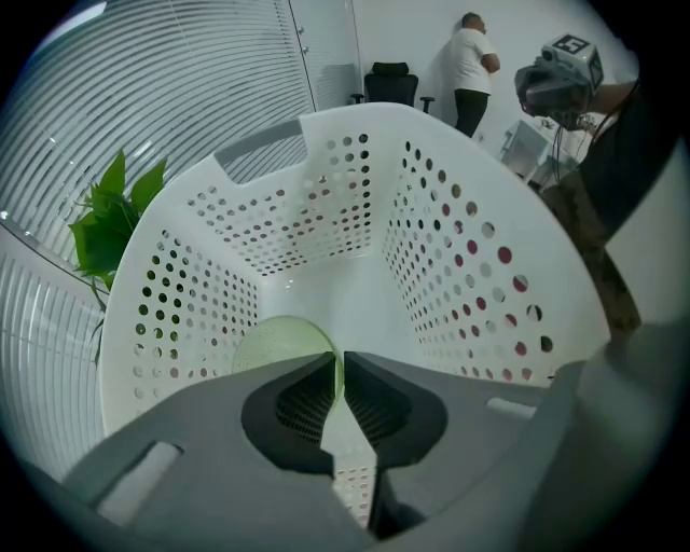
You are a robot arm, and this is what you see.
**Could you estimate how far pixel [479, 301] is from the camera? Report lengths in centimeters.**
8.5

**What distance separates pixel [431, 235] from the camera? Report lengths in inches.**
4.8

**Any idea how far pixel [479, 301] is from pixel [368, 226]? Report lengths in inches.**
6.7

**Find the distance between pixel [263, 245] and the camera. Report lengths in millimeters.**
207

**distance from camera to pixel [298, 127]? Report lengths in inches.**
4.1

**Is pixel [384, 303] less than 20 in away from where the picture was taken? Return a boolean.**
true

